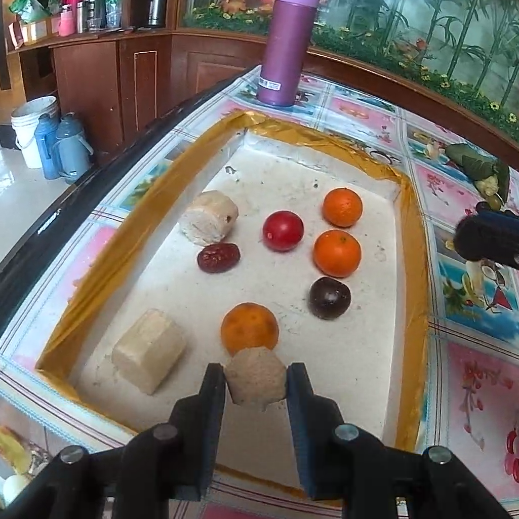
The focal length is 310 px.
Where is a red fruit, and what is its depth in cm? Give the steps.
Position in the image: (282, 232)
Edges: (262, 231), (304, 231)
Size in the image = 304 - 262 = 42 px
Physical size ≈ 3.0 cm
Distance = focal length · physical size / size in the image = 310 · 3.0 / 42 = 22.1 cm
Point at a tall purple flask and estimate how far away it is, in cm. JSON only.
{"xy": [274, 88], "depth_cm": 39.5}
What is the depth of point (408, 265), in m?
0.222
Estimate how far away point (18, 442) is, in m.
0.119
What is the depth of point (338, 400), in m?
0.173
